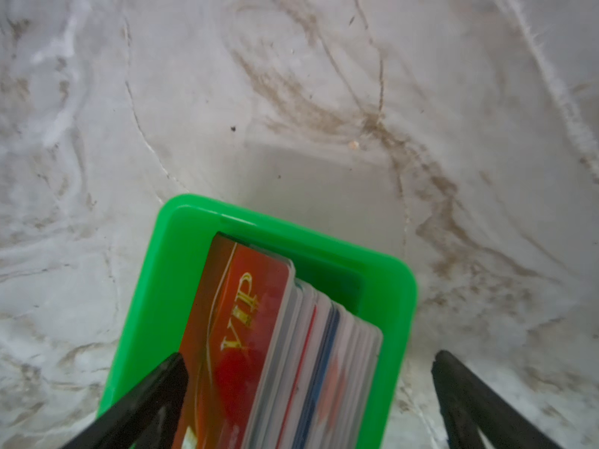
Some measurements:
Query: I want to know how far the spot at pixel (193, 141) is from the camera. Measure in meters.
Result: Estimated at 0.138 meters.
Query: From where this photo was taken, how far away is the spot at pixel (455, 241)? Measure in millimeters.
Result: The camera is 122 millimeters from the spot at pixel (455, 241).
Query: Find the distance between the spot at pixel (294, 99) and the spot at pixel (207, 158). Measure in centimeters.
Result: Best guess: 5.5 centimeters.
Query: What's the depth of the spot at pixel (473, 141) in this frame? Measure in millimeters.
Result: 125 millimeters from the camera.
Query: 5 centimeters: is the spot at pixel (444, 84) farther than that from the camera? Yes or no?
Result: Yes
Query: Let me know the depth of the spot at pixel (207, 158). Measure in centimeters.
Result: It's 13.7 centimeters away.
